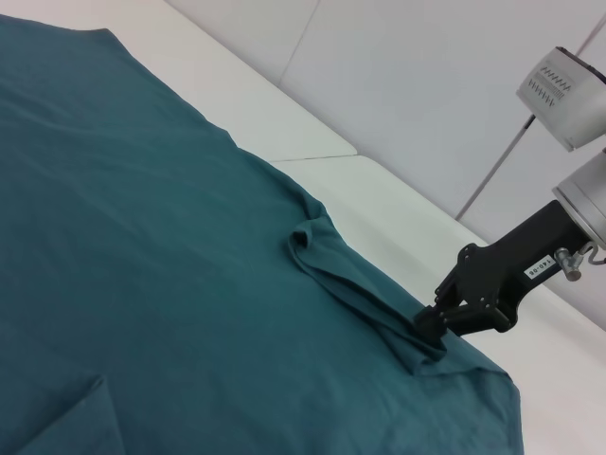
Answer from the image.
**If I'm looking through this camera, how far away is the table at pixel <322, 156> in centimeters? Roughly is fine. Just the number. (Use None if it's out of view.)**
81

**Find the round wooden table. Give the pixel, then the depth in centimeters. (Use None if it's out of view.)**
None

